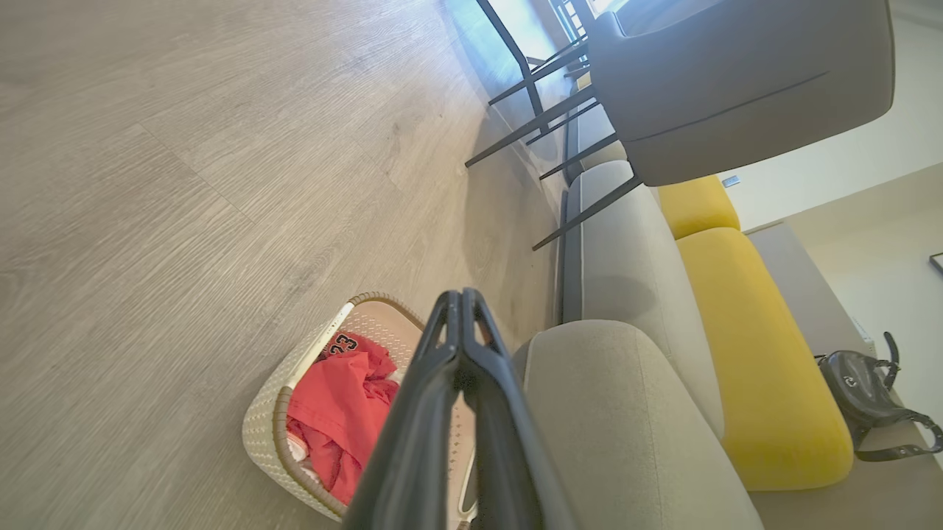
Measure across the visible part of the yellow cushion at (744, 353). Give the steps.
Actual span ≈ 120.0 cm
Opposite edges: (687, 236), (810, 487)
Apparent span = √((810 - 687)² + (487 - 236)²) = 280 px
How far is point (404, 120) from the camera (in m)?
0.93
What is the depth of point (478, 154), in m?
1.09
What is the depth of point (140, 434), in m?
0.35
